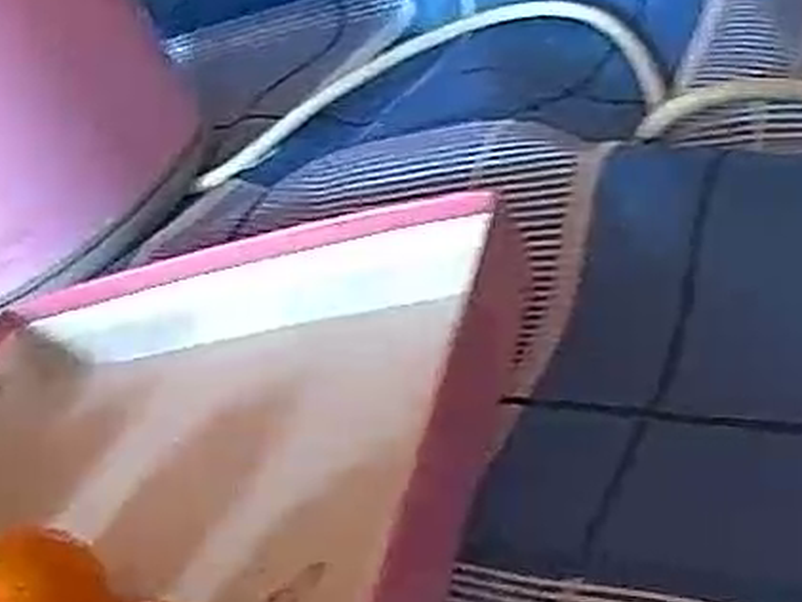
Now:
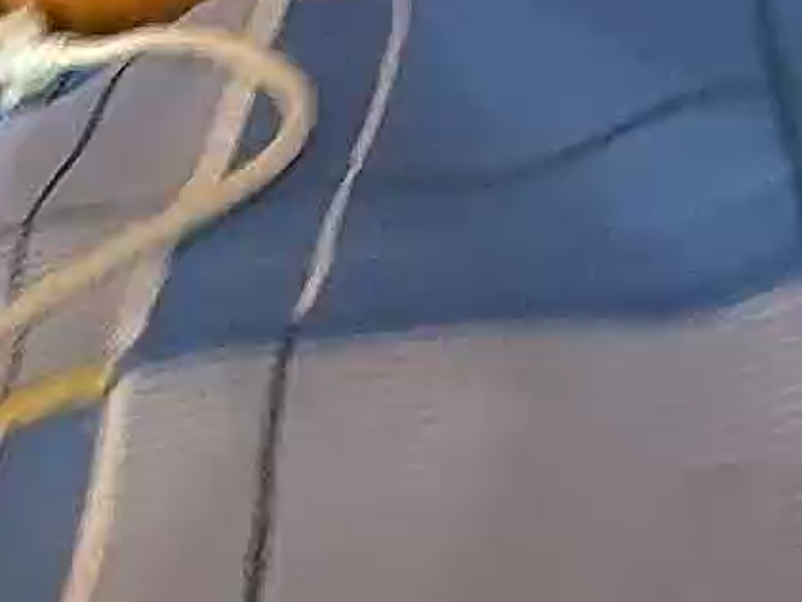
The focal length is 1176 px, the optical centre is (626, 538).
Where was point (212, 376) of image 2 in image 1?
out of view
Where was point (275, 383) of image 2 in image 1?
out of view
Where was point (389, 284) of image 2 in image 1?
out of view
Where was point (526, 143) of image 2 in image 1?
out of view
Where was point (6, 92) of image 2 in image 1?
out of view
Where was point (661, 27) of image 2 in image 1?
out of view
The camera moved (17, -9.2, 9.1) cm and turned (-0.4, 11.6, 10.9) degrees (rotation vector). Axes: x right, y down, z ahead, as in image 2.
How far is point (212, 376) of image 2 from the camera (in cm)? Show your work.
Match in image 1: out of view, so can't triangulate
Estimated depth ≈ 20.6 cm
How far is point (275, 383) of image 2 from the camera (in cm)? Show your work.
Match in image 1: out of view, so can't triangulate
Estimated depth ≈ 20.1 cm
